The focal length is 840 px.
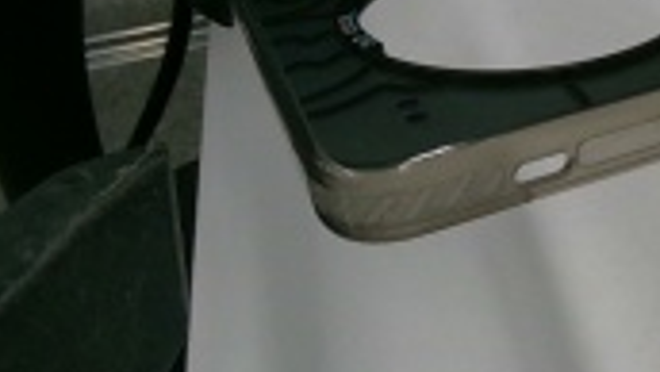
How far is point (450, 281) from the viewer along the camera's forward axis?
24.4 centimetres

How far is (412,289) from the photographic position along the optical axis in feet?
0.806

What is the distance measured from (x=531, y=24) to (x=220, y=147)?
0.125 metres

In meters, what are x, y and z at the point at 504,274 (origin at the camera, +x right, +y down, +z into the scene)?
(0.051, 0.026, 0.241)

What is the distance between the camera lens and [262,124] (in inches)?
12.20

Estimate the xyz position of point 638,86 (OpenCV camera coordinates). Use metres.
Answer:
(0.038, -0.012, 0.097)

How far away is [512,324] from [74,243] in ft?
0.561

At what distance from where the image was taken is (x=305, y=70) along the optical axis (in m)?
0.117

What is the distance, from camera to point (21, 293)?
2.80 inches

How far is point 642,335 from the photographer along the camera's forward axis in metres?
0.216

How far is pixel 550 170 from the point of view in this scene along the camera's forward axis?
98 millimetres

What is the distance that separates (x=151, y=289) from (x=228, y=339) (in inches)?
6.39

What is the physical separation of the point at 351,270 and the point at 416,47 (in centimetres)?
10.5

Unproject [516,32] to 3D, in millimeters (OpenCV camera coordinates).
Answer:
(72, -59, 314)

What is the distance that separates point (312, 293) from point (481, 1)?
0.147 meters

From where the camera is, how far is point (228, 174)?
29.5cm

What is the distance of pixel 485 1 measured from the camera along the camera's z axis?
33.2cm

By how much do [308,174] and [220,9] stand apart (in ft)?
0.199
